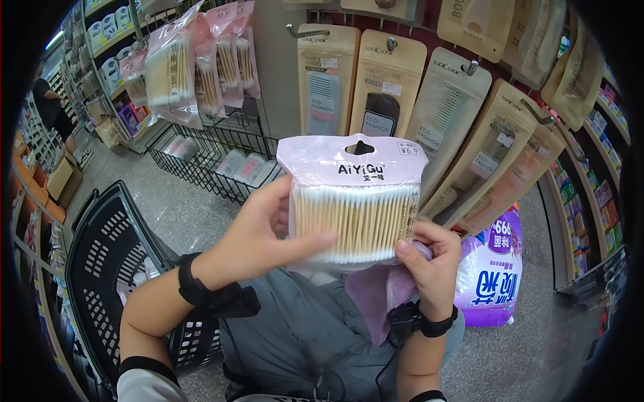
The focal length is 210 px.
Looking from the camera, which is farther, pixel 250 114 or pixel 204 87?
pixel 250 114

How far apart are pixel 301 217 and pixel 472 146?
0.220 m

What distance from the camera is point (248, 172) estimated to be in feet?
1.375

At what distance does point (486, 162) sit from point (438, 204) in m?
0.117

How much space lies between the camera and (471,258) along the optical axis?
464 millimetres

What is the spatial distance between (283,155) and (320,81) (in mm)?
122

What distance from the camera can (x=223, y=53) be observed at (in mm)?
191

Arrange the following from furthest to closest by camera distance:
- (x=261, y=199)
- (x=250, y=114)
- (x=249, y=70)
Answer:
1. (x=250, y=114)
2. (x=249, y=70)
3. (x=261, y=199)

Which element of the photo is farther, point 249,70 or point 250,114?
point 250,114

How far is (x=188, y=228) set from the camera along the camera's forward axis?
27.53 inches

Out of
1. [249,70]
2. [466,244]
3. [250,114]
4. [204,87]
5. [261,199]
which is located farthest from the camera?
[466,244]

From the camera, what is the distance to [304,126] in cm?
29.6

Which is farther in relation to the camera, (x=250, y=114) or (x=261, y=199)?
(x=250, y=114)

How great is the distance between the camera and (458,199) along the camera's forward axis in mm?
272

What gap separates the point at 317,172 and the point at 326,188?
0.053 feet

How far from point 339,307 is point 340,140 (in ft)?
1.413

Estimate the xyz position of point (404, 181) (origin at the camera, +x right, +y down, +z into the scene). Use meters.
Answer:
(0.073, -0.015, 0.176)

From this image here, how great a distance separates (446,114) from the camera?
18.8cm

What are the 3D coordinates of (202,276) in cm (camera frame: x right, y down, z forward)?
(-11.2, 7.3, 15.7)

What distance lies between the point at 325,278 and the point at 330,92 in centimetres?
46.7

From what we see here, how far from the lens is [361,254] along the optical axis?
188 mm

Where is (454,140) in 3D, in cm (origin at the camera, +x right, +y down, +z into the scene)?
(15.8, -7.0, 20.4)

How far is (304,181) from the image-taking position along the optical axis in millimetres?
170
